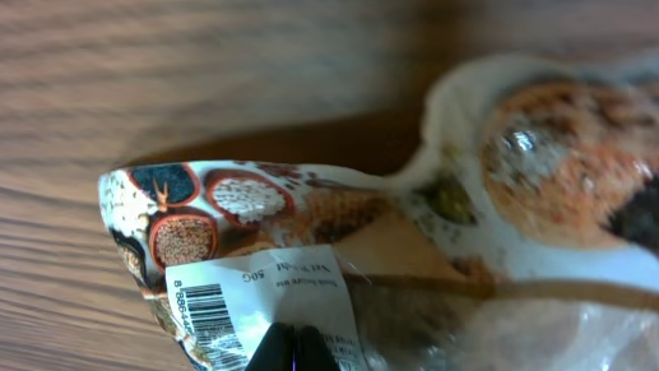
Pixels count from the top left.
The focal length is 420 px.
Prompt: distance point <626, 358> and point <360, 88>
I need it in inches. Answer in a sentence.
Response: Between point <626, 358> and point <360, 88>, the distance is 3.6 inches.

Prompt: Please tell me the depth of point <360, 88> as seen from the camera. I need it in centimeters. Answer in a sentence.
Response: From the lens, point <360, 88> is about 9.4 centimeters away.

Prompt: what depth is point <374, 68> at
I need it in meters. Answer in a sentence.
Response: The depth of point <374, 68> is 0.092 meters.

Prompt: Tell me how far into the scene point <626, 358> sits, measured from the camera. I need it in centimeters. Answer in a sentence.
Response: Measured from the camera, point <626, 358> is 10.4 centimeters away.

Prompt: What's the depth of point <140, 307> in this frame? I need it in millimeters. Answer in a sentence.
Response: Relative to the camera, point <140, 307> sits at a depth of 130 millimeters.

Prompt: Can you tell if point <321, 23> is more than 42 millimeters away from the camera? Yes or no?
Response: yes

